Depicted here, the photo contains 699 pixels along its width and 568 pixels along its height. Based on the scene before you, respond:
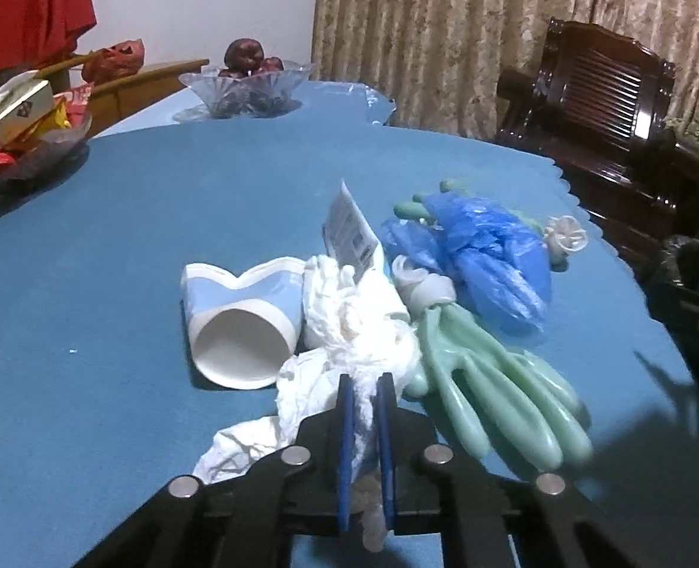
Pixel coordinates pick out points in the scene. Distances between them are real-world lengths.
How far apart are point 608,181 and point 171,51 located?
198.7 cm

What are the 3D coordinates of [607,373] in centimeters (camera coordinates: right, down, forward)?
(17.0, 5.9, 19.0)

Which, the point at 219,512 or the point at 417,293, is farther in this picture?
the point at 417,293

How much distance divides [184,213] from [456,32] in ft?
6.91

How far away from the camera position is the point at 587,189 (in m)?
1.06

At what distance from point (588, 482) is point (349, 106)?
748 mm

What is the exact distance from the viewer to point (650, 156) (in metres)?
1.06

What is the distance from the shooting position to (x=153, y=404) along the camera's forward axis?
0.16 m

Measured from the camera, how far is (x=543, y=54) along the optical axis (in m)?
1.32

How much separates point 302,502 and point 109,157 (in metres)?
0.57

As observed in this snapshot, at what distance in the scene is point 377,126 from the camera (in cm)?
50.1

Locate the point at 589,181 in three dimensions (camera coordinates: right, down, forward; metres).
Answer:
(0.844, -0.371, 1.047)

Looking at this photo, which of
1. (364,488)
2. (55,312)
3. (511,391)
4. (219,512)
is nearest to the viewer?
(219,512)

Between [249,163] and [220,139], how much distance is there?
0.11 metres

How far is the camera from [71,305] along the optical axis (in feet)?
0.69

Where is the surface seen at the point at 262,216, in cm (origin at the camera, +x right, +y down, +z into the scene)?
(-7.7, -6.0, 31.2)

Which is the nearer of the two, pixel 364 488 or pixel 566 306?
pixel 364 488

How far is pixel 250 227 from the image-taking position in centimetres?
29.8

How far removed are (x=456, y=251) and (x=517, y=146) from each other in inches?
47.28

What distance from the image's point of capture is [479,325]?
0.20 meters

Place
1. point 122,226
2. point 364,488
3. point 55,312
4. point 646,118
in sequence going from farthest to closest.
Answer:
point 646,118 → point 122,226 → point 55,312 → point 364,488

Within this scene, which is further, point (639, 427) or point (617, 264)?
point (617, 264)

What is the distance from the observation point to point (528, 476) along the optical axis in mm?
141
